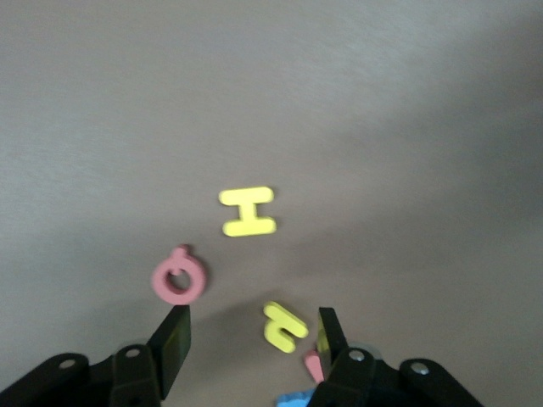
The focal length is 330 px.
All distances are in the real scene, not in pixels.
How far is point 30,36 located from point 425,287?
29.7 centimetres

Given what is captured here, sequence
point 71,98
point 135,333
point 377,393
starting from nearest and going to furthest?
point 377,393 → point 71,98 → point 135,333

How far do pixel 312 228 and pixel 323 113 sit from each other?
0.07 m

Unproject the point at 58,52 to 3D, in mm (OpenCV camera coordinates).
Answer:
(-127, -92, 193)

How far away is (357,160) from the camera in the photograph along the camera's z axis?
213 mm

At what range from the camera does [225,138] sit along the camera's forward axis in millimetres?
206

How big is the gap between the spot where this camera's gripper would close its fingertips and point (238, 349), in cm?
7.9

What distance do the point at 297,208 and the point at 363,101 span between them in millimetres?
80

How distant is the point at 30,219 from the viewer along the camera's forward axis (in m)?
0.21

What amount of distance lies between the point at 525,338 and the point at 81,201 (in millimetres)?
328

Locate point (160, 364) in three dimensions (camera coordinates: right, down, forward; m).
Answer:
(-0.042, 0.058, 0.120)

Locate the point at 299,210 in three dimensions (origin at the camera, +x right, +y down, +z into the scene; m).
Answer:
(0.017, 0.002, 0.217)

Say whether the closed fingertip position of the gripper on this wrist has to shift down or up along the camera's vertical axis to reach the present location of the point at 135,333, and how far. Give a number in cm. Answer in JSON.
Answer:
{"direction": "down", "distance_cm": 2.5}

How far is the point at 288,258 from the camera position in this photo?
222 millimetres

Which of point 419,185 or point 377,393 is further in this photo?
point 419,185

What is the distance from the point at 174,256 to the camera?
21.0cm

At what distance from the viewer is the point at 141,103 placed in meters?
0.20

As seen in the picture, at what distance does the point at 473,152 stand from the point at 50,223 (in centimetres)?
27.9

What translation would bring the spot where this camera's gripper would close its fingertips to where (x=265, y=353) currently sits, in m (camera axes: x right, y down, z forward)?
(0.005, 0.042, 0.068)

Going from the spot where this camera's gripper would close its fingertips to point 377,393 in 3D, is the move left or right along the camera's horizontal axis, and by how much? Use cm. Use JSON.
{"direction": "right", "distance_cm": 4.3}

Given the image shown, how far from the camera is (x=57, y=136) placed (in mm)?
201

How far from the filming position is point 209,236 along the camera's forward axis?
216mm

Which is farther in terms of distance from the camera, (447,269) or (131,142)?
(447,269)

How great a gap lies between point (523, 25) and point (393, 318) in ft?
0.68

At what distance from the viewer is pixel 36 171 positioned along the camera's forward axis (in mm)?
203

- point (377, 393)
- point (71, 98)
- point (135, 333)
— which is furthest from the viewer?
point (135, 333)
